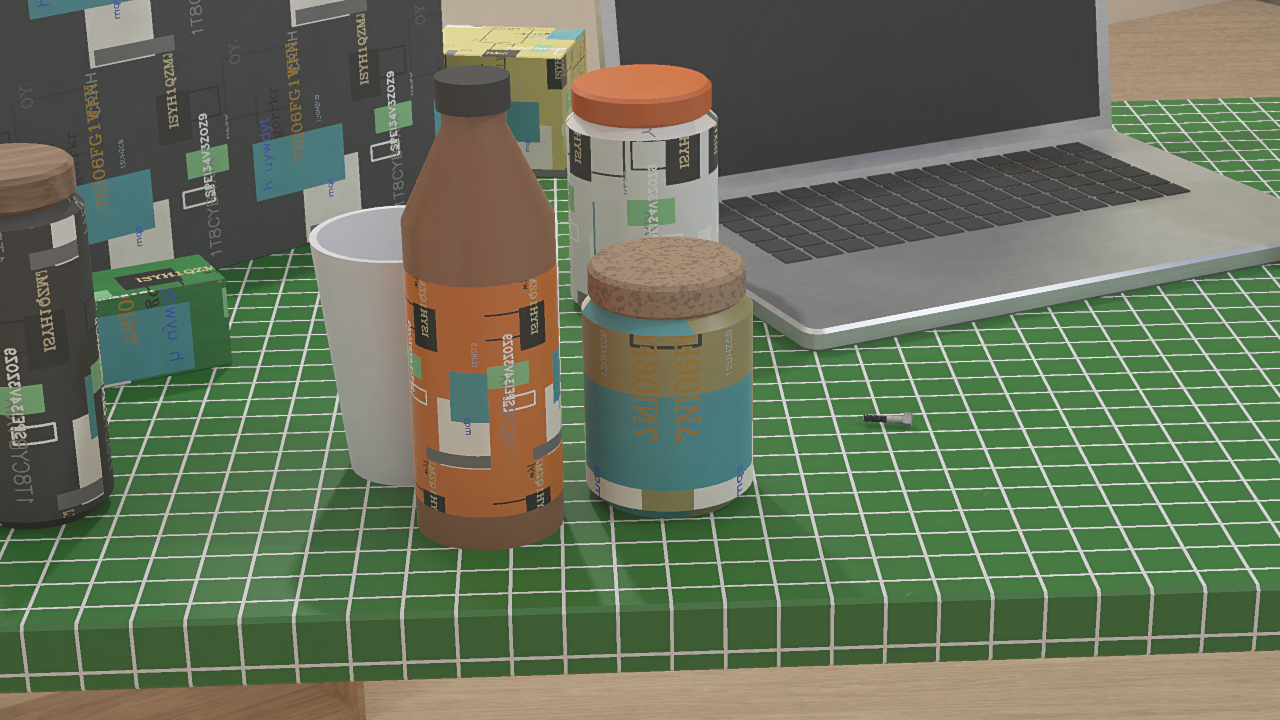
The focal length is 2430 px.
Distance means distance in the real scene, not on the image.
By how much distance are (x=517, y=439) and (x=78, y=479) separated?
0.191 metres

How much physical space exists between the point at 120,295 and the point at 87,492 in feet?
0.523

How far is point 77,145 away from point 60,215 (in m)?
0.276

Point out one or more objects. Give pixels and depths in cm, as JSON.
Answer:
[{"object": "laptop", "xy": [933, 161], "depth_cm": 145.1}, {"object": "bottle", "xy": [482, 327], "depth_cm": 96.1}]

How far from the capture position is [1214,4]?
18.010ft

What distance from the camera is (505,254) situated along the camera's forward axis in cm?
95.2

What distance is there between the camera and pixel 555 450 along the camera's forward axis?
1.001 metres

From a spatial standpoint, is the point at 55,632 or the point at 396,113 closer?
the point at 55,632

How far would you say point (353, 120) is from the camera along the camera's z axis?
136.0cm

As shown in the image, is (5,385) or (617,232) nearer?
(5,385)

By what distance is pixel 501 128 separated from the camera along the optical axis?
3.137 feet

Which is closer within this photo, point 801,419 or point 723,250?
point 723,250

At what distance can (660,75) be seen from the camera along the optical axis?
123.4cm

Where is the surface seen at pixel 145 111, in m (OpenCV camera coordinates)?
(-0.259, -0.130, 1.269)

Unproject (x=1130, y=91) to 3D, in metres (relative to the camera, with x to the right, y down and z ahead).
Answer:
(0.975, -0.534, 4.820)

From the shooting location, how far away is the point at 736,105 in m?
1.397

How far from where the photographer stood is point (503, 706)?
259.0 cm

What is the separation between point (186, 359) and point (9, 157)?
208 mm
